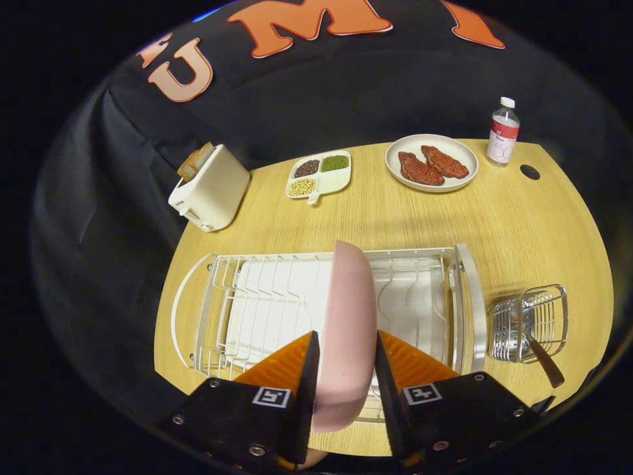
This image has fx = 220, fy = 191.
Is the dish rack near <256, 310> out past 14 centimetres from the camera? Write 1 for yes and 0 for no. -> 1
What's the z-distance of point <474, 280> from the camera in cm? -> Its depth is about 14.9 centimetres.
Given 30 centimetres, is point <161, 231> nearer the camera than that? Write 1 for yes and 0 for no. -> 0
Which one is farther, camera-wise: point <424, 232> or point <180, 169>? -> Point <180, 169> is further.
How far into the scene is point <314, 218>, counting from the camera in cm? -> 41.6 centimetres or so.
